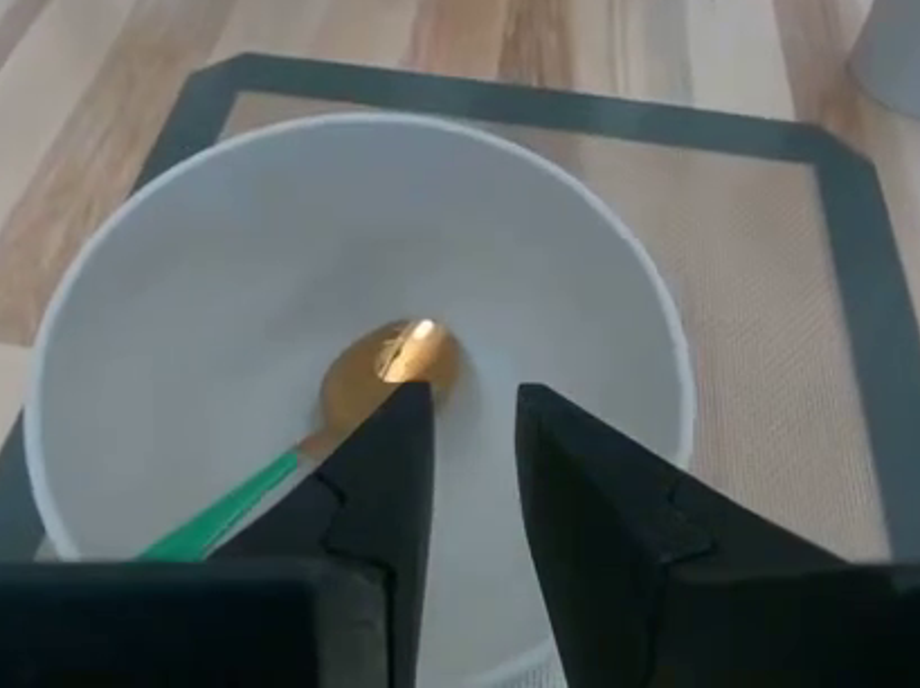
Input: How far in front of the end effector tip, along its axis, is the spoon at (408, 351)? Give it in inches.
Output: 4.3in
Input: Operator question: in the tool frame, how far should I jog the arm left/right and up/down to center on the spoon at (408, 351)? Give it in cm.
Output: left by 1.0cm and down by 4.2cm
